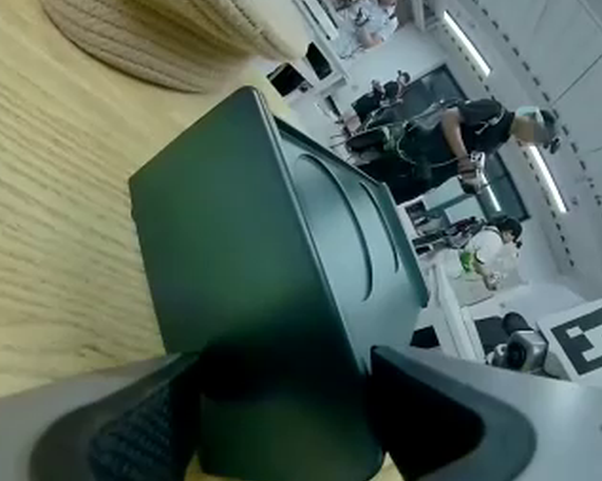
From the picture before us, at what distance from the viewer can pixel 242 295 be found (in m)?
0.096

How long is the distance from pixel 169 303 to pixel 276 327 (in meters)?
0.048

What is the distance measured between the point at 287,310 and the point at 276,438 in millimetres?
46

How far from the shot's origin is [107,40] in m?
0.119

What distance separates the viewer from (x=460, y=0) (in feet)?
10.475

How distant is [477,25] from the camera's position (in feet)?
10.575

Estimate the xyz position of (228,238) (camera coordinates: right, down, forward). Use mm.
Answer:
(-25, -1, 99)

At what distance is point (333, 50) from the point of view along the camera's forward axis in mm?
1595

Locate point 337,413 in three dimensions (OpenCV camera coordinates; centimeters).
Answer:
(1.2, 5.3, 8.2)

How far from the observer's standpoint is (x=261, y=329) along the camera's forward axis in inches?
3.63

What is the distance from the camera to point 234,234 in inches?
3.86

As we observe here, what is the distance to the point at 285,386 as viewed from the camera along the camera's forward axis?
88mm

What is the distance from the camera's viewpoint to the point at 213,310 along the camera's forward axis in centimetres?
10.0

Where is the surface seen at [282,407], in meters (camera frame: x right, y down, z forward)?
(-0.006, 0.055, 0.088)
